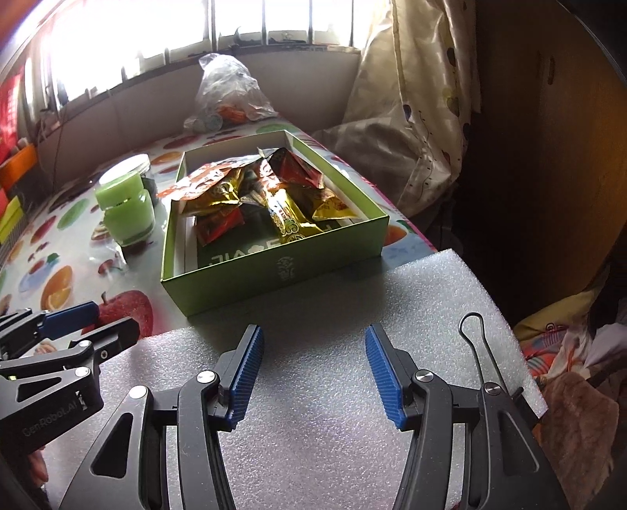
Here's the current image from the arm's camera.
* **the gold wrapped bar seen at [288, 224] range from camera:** 6.6in
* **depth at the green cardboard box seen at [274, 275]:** 5.8in
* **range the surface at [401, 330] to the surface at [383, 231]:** 2.7in
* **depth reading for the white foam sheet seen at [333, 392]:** 4.3in
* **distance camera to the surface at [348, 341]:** 5.1in
